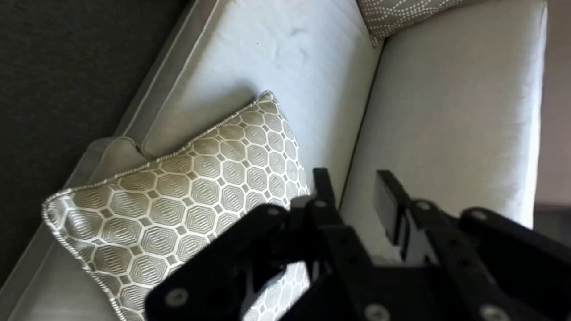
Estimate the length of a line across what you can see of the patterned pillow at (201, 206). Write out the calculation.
Real span ≈ 43.3 cm
Endpoints: (82, 265), (299, 159)
Apparent span = √((299 − 82)² + (265 − 159)²) = 242 px
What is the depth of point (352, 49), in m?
1.051
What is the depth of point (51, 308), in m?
0.499
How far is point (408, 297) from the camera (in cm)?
8.4
